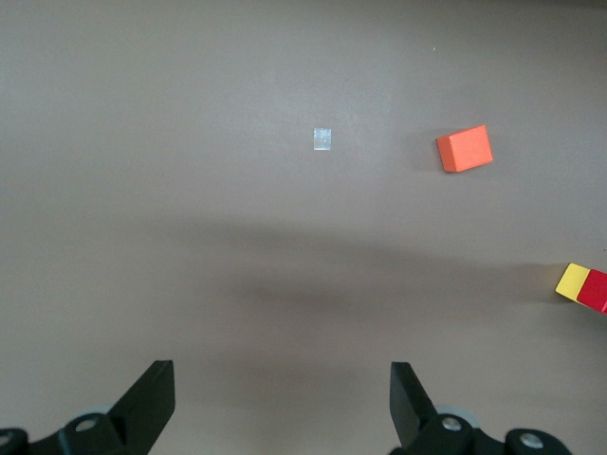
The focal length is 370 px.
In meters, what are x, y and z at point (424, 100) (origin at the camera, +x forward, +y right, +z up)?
(0.515, 0.166, 0.185)

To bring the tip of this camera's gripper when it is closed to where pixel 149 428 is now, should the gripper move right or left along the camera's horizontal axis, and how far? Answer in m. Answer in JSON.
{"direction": "left", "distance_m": 0.045}

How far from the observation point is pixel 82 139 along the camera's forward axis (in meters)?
0.525

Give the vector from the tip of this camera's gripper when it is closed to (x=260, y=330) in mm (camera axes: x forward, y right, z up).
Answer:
(410, -62, -92)

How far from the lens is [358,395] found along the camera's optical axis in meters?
0.593

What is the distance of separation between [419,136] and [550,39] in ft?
0.712

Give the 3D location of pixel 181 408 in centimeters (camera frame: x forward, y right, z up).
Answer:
(59.8, -20.4, -28.9)

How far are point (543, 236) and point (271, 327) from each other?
0.435m

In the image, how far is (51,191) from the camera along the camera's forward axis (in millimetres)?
539

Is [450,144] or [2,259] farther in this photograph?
[2,259]

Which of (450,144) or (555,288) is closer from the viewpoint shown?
(450,144)

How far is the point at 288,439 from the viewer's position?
1.991 ft

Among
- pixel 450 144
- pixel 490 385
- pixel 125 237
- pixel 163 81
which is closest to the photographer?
pixel 450 144

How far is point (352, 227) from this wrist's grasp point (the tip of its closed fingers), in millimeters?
396

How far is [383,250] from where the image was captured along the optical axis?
552 mm

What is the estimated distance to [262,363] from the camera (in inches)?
22.97

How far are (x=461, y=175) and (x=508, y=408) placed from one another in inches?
15.36

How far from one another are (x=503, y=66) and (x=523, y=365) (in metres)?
0.456

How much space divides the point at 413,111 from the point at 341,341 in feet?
1.185

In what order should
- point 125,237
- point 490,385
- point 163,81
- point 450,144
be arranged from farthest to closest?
point 490,385 > point 125,237 > point 163,81 > point 450,144

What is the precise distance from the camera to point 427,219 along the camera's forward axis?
0.544m

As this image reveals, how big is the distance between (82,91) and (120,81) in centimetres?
5.8

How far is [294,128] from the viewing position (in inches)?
20.56

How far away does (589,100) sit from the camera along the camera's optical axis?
514 millimetres

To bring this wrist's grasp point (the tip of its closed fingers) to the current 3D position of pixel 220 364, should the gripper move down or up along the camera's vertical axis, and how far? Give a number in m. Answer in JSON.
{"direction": "down", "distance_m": 0.150}

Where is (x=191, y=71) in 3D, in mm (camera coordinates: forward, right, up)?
(509, -161, 223)

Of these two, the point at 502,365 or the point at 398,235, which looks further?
the point at 502,365
